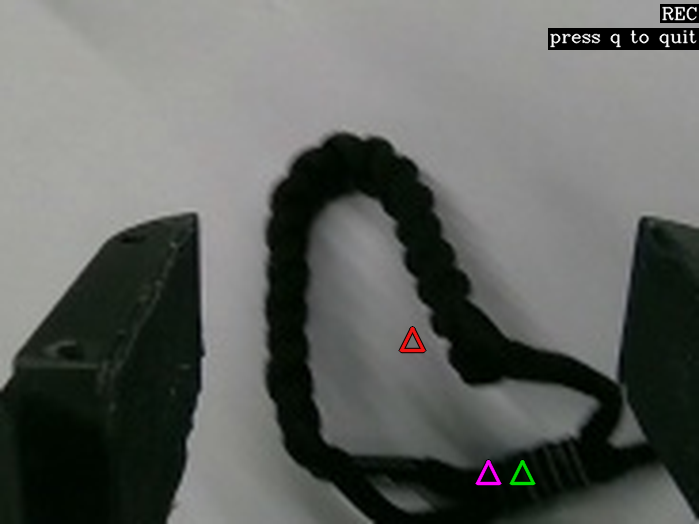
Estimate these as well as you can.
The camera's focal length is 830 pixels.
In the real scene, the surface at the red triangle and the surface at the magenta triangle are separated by 2.6cm, point to point.
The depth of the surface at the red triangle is 14.9cm.
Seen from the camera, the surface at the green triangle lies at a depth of 13.5cm.
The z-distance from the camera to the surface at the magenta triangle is 13.6cm.
